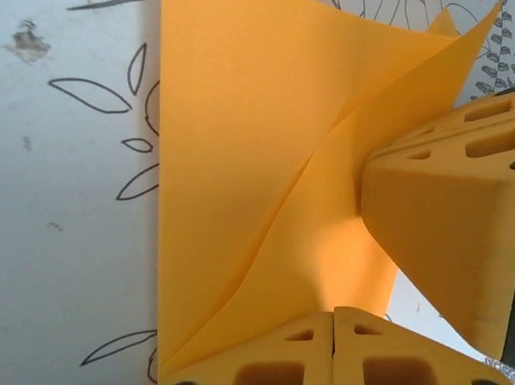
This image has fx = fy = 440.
Prompt: What's the horizontal offset of the paper seen at (279, 106) from the tool tip in this view?
Response: Left 10 mm.

Prompt: vertical gripper-frame offset to the paper seen at (279, 106)?
Response: Up 47 mm.

Prompt: how far is the paper seen at (279, 106) in front of gripper along the direction its pointing
Response: About 7 mm.

